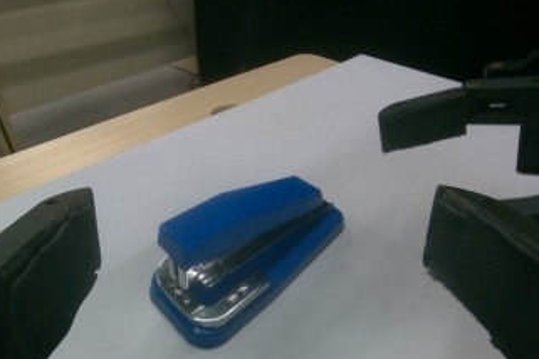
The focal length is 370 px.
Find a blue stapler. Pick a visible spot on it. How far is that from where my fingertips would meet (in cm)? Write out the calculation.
Where the fingertips would meet: pixel (256, 204), depth ≈ 11.4 cm
Blue stapler: pixel (244, 242), depth ≈ 19.0 cm
Forward = object depth − fingertip depth = 19.0 − 11.4 = 7.6 cm
Right of the fingertips ≈ 0.0 cm
Down from the fingertips ≈ 2.5 cm
Total distance = √(forward² + right² + down²) = √(7.6² + 0.0² + 2.5²) = 8.0 cm
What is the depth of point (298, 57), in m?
0.58
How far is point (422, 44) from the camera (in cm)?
75.6
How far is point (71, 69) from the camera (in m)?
1.35
